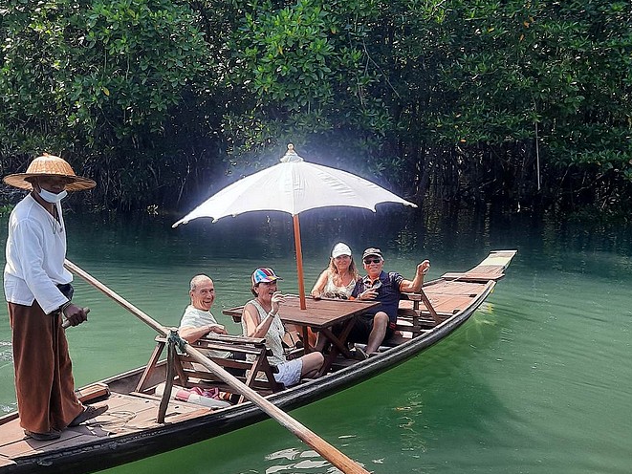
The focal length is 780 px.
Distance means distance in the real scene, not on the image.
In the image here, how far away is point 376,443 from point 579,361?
2755 mm

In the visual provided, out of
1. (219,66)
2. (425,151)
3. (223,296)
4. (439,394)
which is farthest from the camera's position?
(425,151)

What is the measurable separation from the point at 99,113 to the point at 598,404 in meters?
10.5

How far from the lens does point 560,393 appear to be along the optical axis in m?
6.72

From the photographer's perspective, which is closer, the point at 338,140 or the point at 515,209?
the point at 338,140

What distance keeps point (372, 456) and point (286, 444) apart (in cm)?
63

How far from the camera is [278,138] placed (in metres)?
13.4

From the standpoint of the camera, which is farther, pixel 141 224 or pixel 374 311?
pixel 141 224

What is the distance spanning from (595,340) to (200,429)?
4.80m

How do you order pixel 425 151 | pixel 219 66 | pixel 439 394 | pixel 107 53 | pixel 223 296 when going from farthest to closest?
pixel 425 151
pixel 219 66
pixel 107 53
pixel 223 296
pixel 439 394

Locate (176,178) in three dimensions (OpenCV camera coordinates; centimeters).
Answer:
(-317, -133, 1783)

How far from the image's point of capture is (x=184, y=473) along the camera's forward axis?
522 centimetres

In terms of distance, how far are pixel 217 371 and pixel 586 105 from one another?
514 inches

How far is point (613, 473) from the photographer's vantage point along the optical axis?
5206 millimetres

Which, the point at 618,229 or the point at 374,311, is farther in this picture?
the point at 618,229

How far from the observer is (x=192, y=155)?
1730 centimetres

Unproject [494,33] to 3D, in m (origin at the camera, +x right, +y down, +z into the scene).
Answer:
(3.19, -3.62, 13.99)

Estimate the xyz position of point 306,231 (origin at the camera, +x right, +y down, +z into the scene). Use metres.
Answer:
(-0.19, -0.11, 16.01)

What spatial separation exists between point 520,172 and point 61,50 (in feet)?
33.9

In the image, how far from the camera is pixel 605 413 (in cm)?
624

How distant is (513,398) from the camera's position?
6.63 metres

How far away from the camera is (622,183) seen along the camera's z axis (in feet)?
56.6

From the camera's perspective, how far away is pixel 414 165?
17348mm
